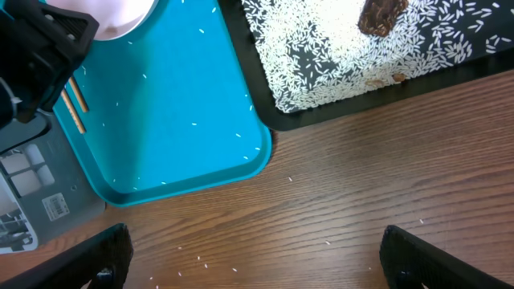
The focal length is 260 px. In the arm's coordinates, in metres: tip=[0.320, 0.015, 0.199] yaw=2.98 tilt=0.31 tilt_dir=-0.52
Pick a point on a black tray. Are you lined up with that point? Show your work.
Black tray: at (495, 63)
Where the gripper would land: (308, 122)
Error right in the image ≈ 0.147 m
Error up in the image ≈ 0.059 m
Image right, in the arm's axes = (cos(yaw), sin(yaw)) = (cos(2.98), sin(2.98)) = (-0.987, 0.161)
Image up, in the arm's axes = (-sin(yaw), cos(yaw)) = (-0.161, -0.987)
Move = error right * image right + error up * image up = 0.147 * (-0.987, 0.161) + 0.059 * (-0.161, -0.987) = (-0.155, -0.035) m
Target = tip + move = (0.320, 0.015) + (-0.155, -0.035) = (0.165, -0.020) m
Length of the move = sqrt((-0.155)^2 + (-0.035)^2) = 0.159 m
Lined up (within 0.02 m)? 0.159 >= 0.02, so no
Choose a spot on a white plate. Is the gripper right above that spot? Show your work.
White plate: at (120, 15)
Where the gripper would land: (308, 122)
Error right in the image ≈ -0.228 m
Error up in the image ≈ 0.109 m
Image right, in the arm's axes = (cos(yaw), sin(yaw)) = (cos(2.98), sin(2.98)) = (-0.987, 0.161)
Image up, in the arm's axes = (-sin(yaw), cos(yaw)) = (-0.161, -0.987)
Move = error right * image right + error up * image up = -0.228 * (-0.987, 0.161) + 0.109 * (-0.161, -0.987) = (0.207, -0.144) m
Target = tip + move = (0.320, 0.015) + (0.207, -0.144) = (0.527, -0.129) m
Length of the move = sqrt(0.207^2 + (-0.144)^2) = 0.252 m
Lined up (within 0.02 m)? 0.252 >= 0.02, so no
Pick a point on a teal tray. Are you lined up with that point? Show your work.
Teal tray: at (175, 140)
Where the gripper would land: (308, 122)
Error right in the image ≈ -0.169 m
Error up in the image ≈ -0.042 m
Image right, in the arm's axes = (cos(yaw), sin(yaw)) = (cos(2.98), sin(2.98)) = (-0.987, 0.161)
Image up, in the arm's axes = (-sin(yaw), cos(yaw)) = (-0.161, -0.987)
Move = error right * image right + error up * image up = -0.169 * (-0.987, 0.161) + (-0.042) * (-0.161, -0.987) = (0.174, 0.014) m
Target = tip + move = (0.320, 0.015) + (0.174, 0.014) = (0.494, 0.029) m
Length of the move = sqrt(0.174^2 + 0.014^2) = 0.175 m
Lined up (within 0.02 m)? 0.175 >= 0.02, so no
